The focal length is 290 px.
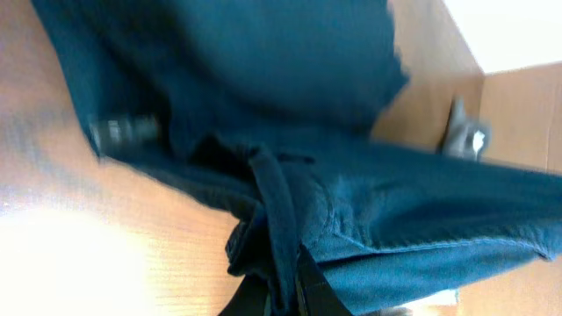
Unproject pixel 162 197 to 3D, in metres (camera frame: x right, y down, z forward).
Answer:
(-0.109, 0.035, 0.256)

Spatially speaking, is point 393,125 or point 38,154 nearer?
point 38,154

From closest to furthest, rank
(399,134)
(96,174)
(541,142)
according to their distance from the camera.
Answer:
(96,174) < (399,134) < (541,142)

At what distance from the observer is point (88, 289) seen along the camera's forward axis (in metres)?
0.22

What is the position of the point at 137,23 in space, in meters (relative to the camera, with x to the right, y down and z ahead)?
(-0.119, -0.111, 0.231)

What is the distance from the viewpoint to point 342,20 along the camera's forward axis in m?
0.41

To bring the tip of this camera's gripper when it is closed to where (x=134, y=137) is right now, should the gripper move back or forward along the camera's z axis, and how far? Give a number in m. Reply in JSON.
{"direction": "forward", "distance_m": 0.136}

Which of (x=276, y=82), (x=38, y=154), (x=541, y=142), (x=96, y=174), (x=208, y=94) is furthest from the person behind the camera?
(x=541, y=142)

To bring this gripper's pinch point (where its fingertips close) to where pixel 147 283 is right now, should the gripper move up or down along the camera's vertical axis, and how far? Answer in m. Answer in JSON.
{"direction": "down", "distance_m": 0.077}

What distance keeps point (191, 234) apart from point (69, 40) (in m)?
0.19

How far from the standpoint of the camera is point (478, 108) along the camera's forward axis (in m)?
0.87

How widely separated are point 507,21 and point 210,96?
2.770 ft

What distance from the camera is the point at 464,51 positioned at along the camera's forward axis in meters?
0.76

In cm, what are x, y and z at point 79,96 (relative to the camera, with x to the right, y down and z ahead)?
(-15.0, -4.6, 20.8)

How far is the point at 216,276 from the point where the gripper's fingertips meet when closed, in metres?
0.23

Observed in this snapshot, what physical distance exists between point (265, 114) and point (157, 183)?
136 mm

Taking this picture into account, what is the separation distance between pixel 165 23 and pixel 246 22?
0.09 m

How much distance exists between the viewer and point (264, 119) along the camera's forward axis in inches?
12.64

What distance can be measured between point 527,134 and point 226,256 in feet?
3.16

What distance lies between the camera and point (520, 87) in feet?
2.87

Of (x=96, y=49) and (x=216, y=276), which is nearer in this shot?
(x=96, y=49)

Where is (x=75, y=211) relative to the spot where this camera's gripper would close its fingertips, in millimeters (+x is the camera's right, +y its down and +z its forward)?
(-156, 7, 119)

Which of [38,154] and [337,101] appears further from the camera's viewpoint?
[337,101]

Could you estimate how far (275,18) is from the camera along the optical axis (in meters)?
0.33

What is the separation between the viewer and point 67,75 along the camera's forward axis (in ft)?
0.67

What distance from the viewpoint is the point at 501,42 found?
0.80 m

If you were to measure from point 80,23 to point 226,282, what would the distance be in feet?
0.88
